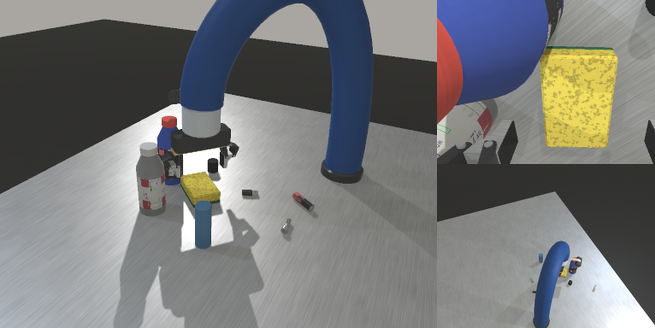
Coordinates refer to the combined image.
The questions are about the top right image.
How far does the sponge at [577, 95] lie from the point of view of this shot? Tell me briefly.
In camera coordinates, the sponge at [577, 95] has a depth of 0.152 m.
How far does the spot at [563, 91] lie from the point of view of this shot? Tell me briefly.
In camera coordinates, the spot at [563, 91] has a depth of 0.153 m.
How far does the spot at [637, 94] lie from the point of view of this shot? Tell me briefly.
In camera coordinates, the spot at [637, 94] has a depth of 0.171 m.
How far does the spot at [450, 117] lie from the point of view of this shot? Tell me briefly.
In camera coordinates, the spot at [450, 117] has a depth of 0.150 m.
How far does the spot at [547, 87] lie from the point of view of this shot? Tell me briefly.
In camera coordinates, the spot at [547, 87] has a depth of 0.153 m.
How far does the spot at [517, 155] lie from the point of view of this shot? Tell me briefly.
In camera coordinates, the spot at [517, 155] has a depth of 0.222 m.
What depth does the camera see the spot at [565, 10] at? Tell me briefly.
Looking through the camera, the spot at [565, 10] is about 0.152 m away.
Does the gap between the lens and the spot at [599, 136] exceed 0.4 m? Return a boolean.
false
